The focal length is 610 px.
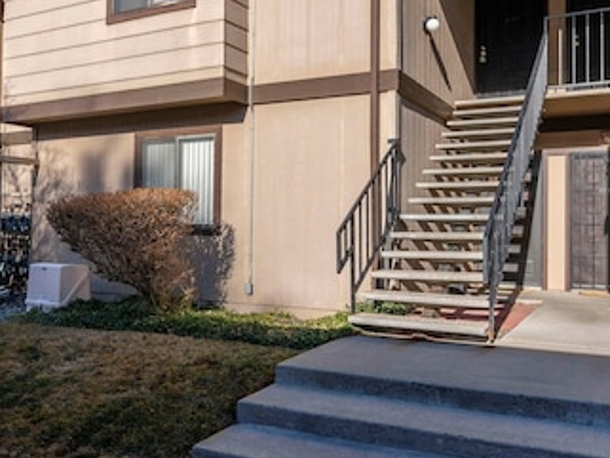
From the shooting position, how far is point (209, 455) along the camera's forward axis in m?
3.67

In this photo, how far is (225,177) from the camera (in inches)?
316

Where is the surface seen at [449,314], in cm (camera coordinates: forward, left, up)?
(647, -152, -89)

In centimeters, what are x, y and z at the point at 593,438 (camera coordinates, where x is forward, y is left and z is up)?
(334, -156, -112)

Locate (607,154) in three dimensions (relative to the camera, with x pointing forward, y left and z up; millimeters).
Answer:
(8722, -4346, 1071)

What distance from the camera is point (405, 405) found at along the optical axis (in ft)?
13.0

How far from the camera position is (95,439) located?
4.07 metres

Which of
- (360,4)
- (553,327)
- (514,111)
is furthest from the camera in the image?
(514,111)

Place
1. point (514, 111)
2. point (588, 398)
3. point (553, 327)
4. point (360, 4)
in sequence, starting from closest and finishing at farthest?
point (588, 398)
point (553, 327)
point (360, 4)
point (514, 111)

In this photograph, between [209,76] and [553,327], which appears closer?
[553,327]

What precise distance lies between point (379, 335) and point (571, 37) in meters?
6.18

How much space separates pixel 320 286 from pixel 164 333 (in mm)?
1880

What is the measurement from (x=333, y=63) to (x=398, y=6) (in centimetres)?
99

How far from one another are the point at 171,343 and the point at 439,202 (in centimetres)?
326

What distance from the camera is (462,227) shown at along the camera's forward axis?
6.97 meters

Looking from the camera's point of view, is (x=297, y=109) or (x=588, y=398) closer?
(x=588, y=398)

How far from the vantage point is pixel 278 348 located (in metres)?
5.55

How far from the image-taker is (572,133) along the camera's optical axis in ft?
29.7

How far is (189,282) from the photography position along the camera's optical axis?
25.9ft

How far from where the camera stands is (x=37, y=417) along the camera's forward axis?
14.7 ft

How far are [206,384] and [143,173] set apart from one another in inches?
183

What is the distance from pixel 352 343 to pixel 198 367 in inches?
51.3
